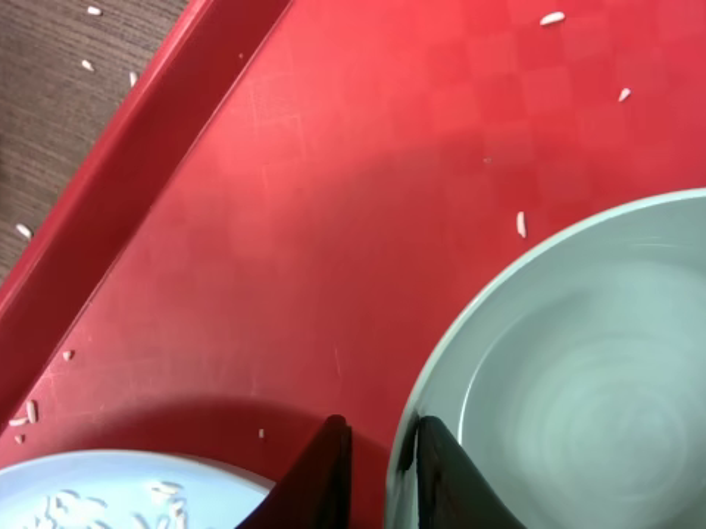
[request] Could you estimate how far the spot at pixel 211,100 is from the camera?
[reply] 14.0 cm
[request] Which lies at the greater depth: the spot at pixel 643,108 or the spot at pixel 58,50?
[reply] the spot at pixel 58,50
[request] Who is nearer to the camera, the spot at pixel 425,59 or the spot at pixel 678,284?
[reply] the spot at pixel 678,284
[request] What distance separates the spot at pixel 643,310 from the camera?
[reply] 11.3 cm
[request] What is the direct line distance between the spot at pixel 58,50 and the spot at pixel 362,262?
[reply] 11.6 cm
[request] Let me know the depth of the spot at pixel 362,262.
[reply] 13.5 cm
[request] How much is the distance from the spot at pixel 425,59 to the spot at pixel 211,100?
[reply] 6.3 cm
